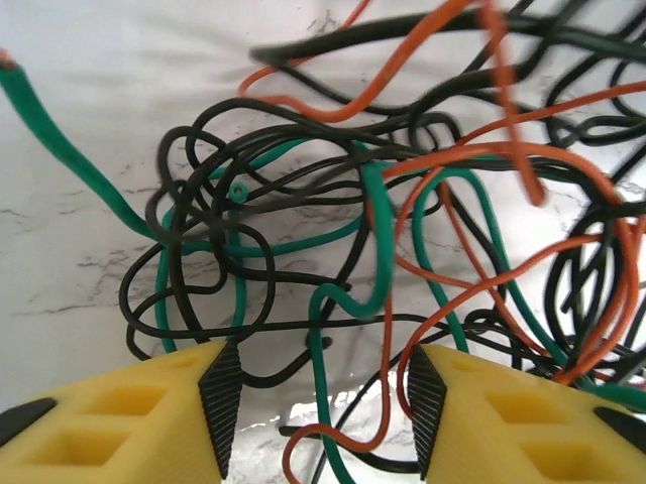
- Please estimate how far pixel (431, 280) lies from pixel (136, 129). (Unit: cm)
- 8.9 centimeters.
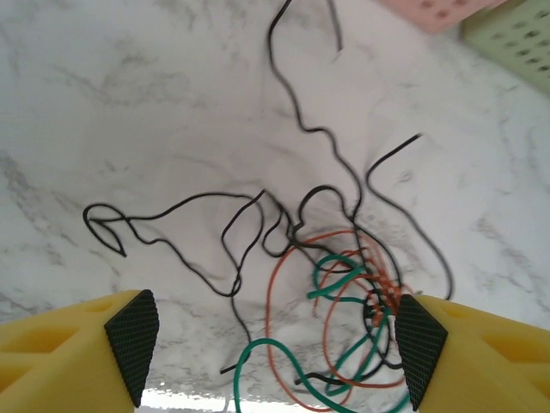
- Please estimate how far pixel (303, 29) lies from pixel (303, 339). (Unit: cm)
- 20.4 centimeters.
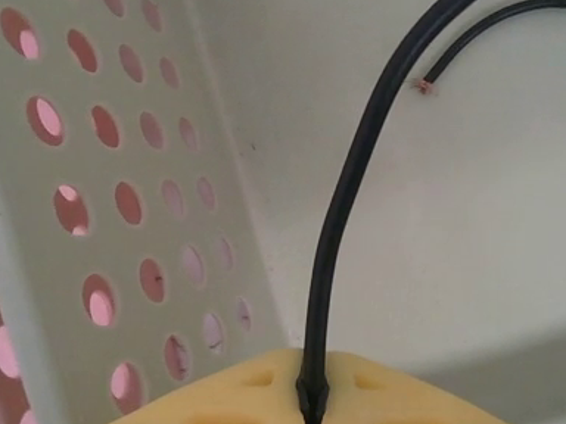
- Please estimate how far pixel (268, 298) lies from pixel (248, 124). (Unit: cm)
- 4.5 centimeters.
